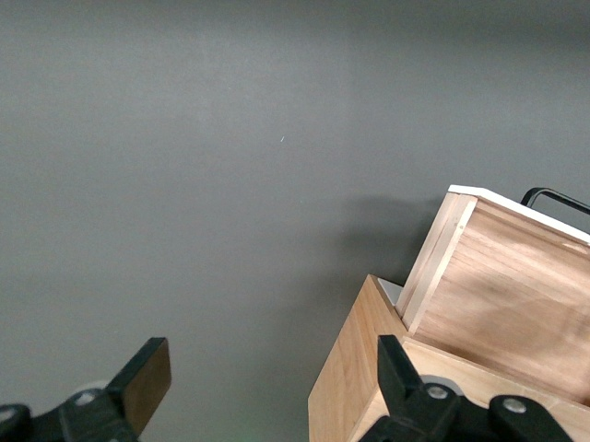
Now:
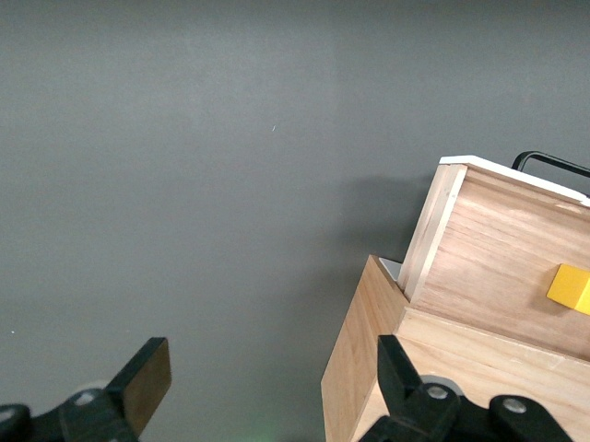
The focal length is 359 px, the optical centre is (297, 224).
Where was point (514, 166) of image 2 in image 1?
[524, 201]
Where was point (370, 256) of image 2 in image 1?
[368, 276]
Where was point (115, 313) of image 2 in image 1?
[104, 313]
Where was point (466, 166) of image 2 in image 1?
[476, 198]
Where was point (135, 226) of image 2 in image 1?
[132, 226]
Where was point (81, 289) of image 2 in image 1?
[71, 286]
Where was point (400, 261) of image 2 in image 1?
[400, 285]
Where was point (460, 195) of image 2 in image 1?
[467, 226]
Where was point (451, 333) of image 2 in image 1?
[448, 367]
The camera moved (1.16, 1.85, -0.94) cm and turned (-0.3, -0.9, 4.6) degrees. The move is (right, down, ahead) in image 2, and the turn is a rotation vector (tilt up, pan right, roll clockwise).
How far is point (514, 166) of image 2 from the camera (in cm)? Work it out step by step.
Match in image 1: (524, 201)
Lens distortion: small
Corrected for the turn = (524, 201) rotated by (0.3, 0.9, -4.6) degrees = (529, 180)
Shift in x = 529 - 514 = 15 px
Pixels from centre = 529 - 297 = 232 px
Depth = (focal length * move right - pixels from centre * move ahead) / shift = (359 * 1.16 - 232 * (-0.94)) / 15 = (416.44 - (-218.08)) / 15 = 634.52 / 15 = 42.3 cm
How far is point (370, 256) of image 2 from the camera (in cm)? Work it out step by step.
Match in image 1: (368, 276)
Lens distortion: small
Corrected for the turn = (368, 276) rotated by (0.3, 0.9, -4.6) degrees = (378, 268)
Shift in y = 268 - 256 = 12 px
Pixels from centre = 268 - 224 = 44 px
Depth = (focal length * move down - pixels from centre * move ahead) / shift = (359 * 1.85 - 44 * (-0.94)) / 12 = (664.15 - (-41.36)) / 12 = 705.51 / 12 = 58.8 cm
